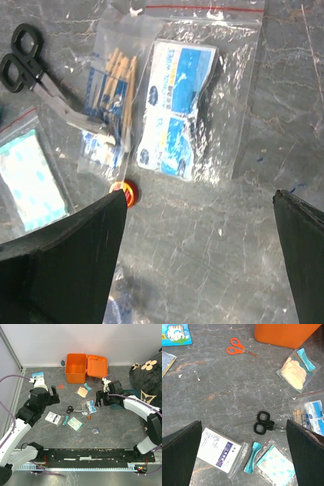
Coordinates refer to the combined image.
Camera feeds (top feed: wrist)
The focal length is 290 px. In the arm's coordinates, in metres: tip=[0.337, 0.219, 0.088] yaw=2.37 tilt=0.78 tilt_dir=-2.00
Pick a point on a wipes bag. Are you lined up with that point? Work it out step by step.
Wipes bag: at (188, 101)
Going straight down, the gripper lands at: (232, 168)
Offset right in the image ≈ -0.031 m
Offset up in the image ≈ 0.051 m
Image right, in the arm's axes = (cos(yaw), sin(yaw)) = (cos(2.37), sin(2.37)) = (-0.717, 0.697)
Image up, in the arm's axes = (-sin(yaw), cos(yaw)) = (-0.697, -0.717)
Move = offset right × image right + offset up × image up = -0.031 × (-0.717, 0.697) + 0.051 × (-0.697, -0.717) = (-0.013, -0.058) m
Target = tip + move = (0.337, 0.219) + (-0.013, -0.058) = (0.324, 0.161) m
Length of the move = √((-0.013)² + (-0.058)²) = 0.059 m
Lined up (within 0.02 m)? 0.059 ≥ 0.02, so no
